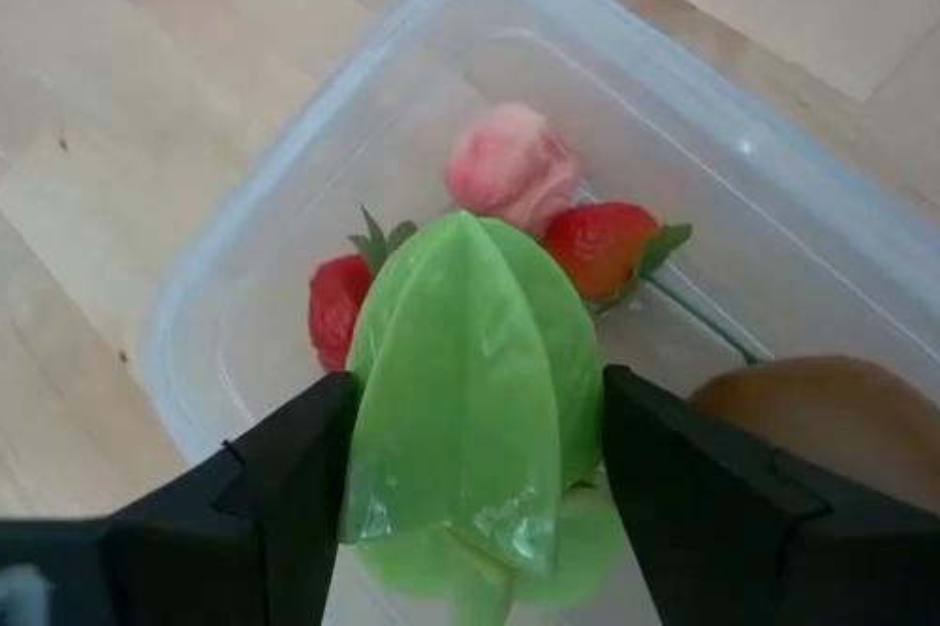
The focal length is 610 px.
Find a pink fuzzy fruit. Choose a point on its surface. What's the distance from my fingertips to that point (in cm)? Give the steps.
Where the fingertips would meet: pixel (473, 394), depth ≈ 10.9 cm
Pink fuzzy fruit: pixel (512, 168), depth ≈ 14.5 cm
Forward = object depth - fingertip depth = 14.5 - 10.9 = 3.6 cm
Right of the fingertips ≈ 1.3 cm
Down from the fingertips ≈ -4.8 cm
Distance = sqrt(forward^2 + right^2 + down^2) = sqrt(3.6^2 + 1.3^2 + (-4.8)^2) = 6.1 cm
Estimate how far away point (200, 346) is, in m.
0.194
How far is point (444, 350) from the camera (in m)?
0.092
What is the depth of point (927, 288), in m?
0.129
